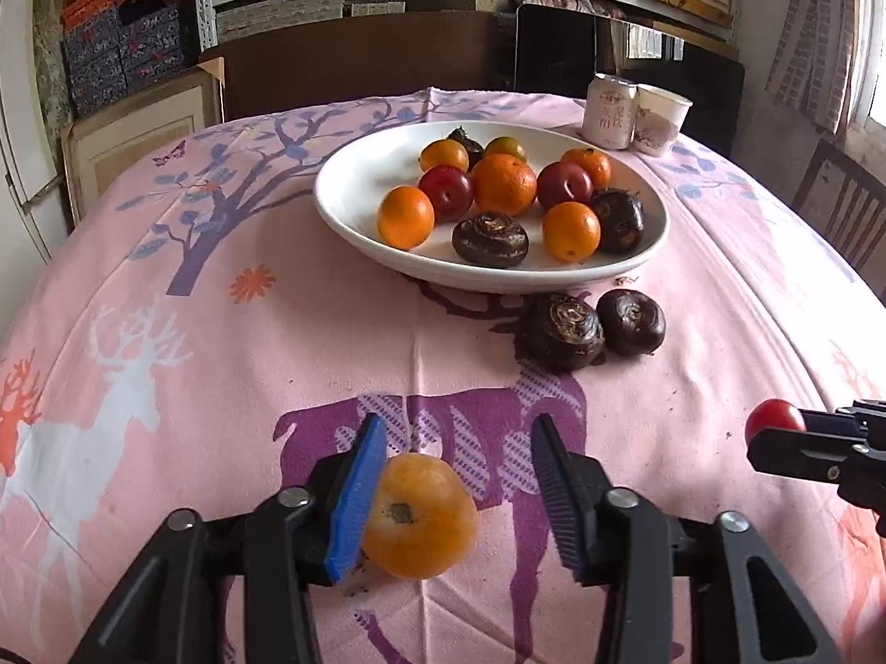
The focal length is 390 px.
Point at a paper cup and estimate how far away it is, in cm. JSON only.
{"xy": [660, 110], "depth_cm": 36.7}
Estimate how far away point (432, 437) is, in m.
0.160
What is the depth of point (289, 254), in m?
0.241
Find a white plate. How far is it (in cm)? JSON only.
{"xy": [354, 179], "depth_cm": 27.8}
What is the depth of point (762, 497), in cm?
13.2
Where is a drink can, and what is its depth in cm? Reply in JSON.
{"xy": [608, 125], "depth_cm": 39.5}
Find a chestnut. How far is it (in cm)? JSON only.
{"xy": [488, 238], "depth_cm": 20.8}
